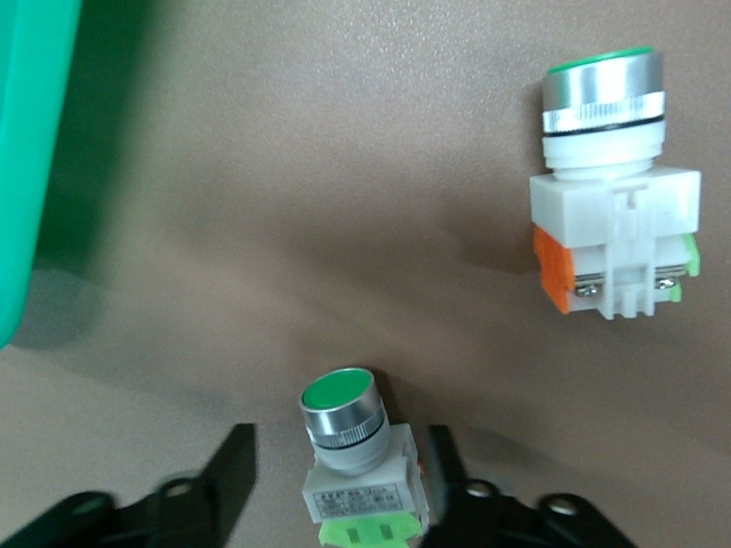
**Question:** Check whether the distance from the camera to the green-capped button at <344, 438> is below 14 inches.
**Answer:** Yes

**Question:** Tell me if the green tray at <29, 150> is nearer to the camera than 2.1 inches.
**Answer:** No

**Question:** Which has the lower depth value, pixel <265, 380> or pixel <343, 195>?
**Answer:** pixel <343, 195>

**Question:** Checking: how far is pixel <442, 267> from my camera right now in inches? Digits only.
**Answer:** 5.8

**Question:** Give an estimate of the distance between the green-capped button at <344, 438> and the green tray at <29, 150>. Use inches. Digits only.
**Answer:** 4.9

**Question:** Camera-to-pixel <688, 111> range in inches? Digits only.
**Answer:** 4.9

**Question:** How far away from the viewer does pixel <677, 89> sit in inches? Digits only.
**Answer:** 4.8

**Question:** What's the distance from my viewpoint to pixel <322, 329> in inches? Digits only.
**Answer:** 6.2

